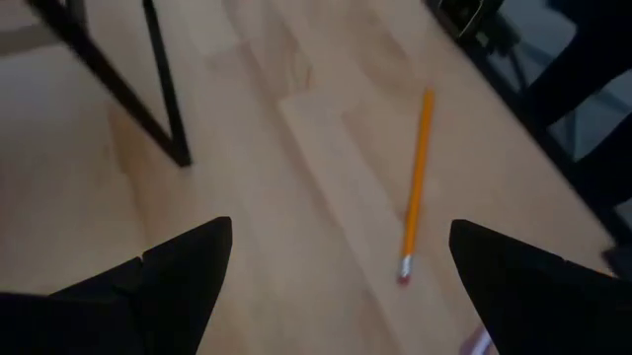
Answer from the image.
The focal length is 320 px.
* **the orange pencil at column 417, row 187 horizontal side vs hand:** right
* **estimated depth of the orange pencil at column 417, row 187:** 26.4 cm
